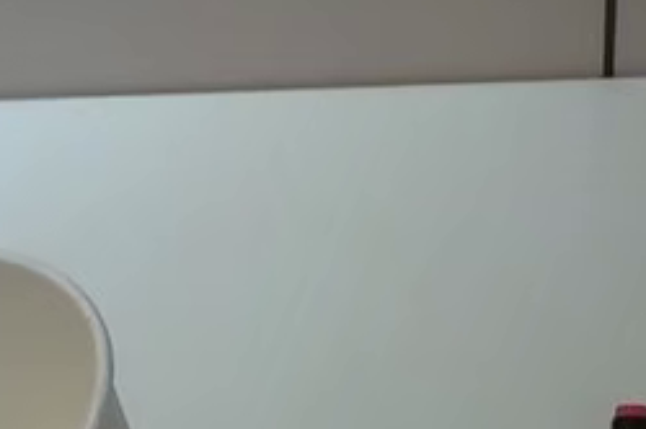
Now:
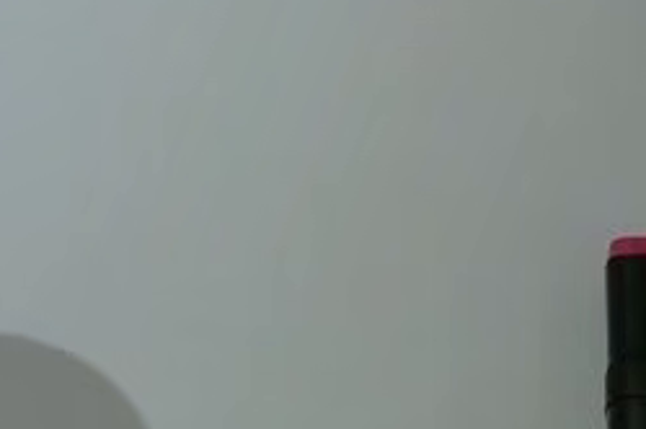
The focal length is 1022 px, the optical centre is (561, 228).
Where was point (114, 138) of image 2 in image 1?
[289, 348]
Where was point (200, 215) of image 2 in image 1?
[341, 402]
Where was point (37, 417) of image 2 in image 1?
out of view
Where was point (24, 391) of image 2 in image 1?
out of view
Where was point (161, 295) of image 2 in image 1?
out of view
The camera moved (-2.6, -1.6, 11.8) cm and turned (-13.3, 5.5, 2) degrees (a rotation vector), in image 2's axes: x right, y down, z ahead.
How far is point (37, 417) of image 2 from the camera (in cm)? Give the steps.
Same point in image 1: out of view, so can't triangulate
Estimated depth ≈ 21.9 cm
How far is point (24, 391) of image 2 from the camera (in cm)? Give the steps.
Same point in image 1: out of view, so can't triangulate
Estimated depth ≈ 22.2 cm
